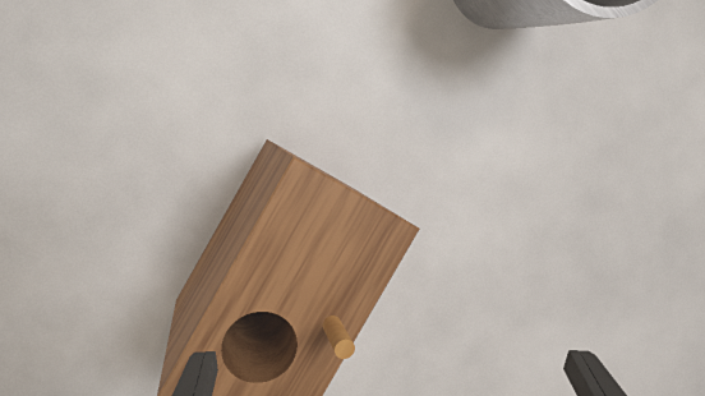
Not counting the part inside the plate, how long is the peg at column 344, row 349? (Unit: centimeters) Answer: 1.6
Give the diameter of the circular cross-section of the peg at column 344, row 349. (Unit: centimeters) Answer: 0.6
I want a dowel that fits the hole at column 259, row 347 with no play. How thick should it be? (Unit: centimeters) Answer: 2.2
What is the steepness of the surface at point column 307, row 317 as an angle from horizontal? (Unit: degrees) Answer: 0
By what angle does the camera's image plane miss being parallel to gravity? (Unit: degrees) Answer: 72
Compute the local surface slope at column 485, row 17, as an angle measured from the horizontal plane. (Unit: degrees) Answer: 84
